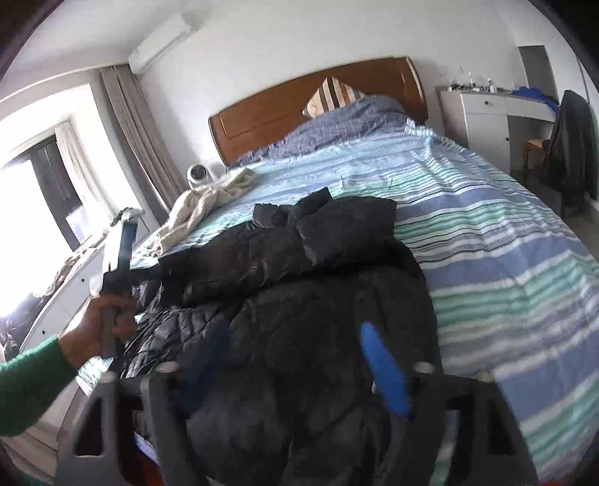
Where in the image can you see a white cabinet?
[483,123]

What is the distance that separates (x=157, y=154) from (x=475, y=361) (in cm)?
280.1

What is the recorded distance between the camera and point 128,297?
0.28m

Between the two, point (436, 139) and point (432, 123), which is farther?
point (432, 123)

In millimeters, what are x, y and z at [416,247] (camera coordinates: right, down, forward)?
(212, -22, 362)

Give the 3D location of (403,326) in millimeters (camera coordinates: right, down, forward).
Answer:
(107, 66, 203)

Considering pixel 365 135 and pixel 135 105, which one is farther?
pixel 135 105

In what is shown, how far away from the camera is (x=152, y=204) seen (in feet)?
6.78

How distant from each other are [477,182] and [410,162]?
0.30 m

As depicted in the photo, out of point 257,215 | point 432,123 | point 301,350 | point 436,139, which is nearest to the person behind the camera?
point 301,350

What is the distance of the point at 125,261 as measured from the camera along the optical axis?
10.77 inches

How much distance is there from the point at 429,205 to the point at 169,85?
8.701 feet

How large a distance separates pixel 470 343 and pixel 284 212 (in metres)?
0.50

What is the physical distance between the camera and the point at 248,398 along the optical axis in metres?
0.20

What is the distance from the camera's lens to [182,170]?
2256 millimetres

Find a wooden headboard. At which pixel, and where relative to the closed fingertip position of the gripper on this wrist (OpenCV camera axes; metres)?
(299, 108), offset (0.035, -1.230, 1.413)

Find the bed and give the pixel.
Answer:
(505, 243)

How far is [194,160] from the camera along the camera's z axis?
2159 mm

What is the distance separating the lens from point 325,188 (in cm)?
60.4

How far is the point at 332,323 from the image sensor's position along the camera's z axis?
25.3cm
